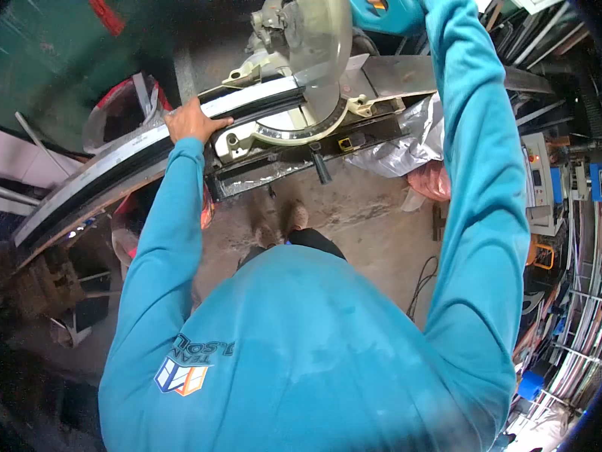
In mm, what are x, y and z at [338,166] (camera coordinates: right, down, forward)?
(240, -371, 1410)

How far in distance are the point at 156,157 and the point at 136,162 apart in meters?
0.07

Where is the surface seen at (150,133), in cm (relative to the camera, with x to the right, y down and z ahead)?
(-34.2, -20.9, 41.2)

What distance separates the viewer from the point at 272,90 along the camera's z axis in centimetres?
45.6

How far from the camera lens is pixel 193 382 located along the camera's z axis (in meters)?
0.16

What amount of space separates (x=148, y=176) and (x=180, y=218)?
26.8cm

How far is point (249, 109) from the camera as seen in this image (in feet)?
1.58

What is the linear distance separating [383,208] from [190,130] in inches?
50.54

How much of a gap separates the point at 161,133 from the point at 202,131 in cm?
10.6

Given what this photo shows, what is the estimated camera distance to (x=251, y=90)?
1.471ft

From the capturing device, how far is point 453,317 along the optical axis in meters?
0.19

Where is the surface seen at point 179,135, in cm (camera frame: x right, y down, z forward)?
(-24.8, -18.5, 40.1)

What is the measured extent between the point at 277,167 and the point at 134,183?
1.318 feet

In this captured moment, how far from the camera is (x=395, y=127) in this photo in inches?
27.16

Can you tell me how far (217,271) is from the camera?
1.43m

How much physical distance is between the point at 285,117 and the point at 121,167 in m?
0.45

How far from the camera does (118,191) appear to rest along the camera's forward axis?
46.2 cm

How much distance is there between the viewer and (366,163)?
1.23m
